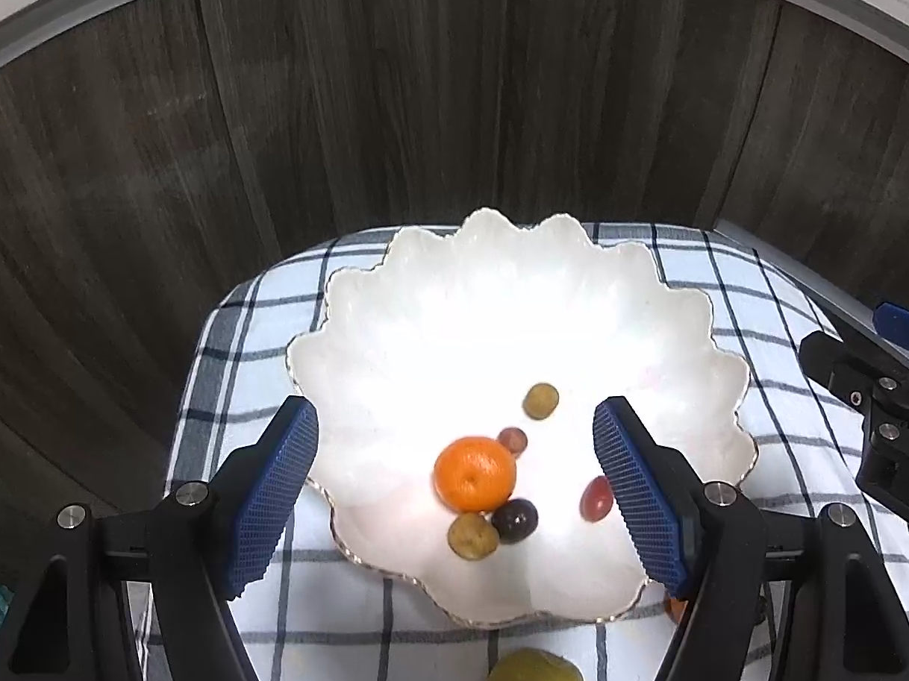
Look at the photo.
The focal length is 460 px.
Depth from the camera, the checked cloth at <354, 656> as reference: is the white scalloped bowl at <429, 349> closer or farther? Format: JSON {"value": "farther"}
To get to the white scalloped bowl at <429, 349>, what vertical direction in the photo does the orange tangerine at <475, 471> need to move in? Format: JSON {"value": "up"}
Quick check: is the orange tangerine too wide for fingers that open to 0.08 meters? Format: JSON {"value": false}
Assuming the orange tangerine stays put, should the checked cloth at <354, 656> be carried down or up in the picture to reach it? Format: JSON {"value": "up"}
